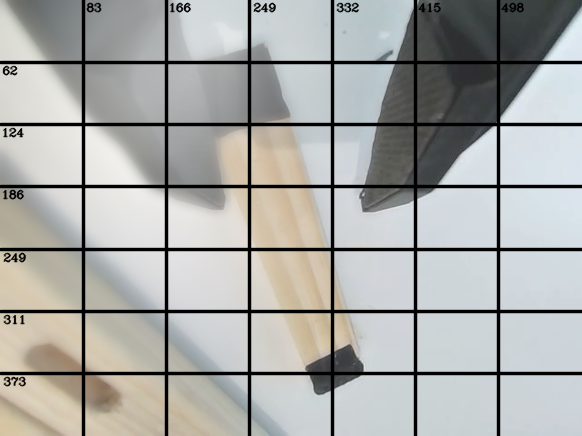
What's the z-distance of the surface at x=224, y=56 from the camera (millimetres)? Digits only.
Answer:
85
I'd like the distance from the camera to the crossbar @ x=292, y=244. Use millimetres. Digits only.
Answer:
108
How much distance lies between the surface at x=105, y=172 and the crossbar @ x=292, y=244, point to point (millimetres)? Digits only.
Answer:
71
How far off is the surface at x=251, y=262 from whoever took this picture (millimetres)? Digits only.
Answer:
120
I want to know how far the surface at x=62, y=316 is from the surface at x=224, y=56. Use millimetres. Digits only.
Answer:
96
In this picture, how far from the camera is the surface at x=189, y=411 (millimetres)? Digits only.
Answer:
113
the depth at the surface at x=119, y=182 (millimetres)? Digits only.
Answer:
97
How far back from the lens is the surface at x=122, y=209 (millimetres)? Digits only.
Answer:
100
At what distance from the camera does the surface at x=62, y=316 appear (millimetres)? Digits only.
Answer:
87
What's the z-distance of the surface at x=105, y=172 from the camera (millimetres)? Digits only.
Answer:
95
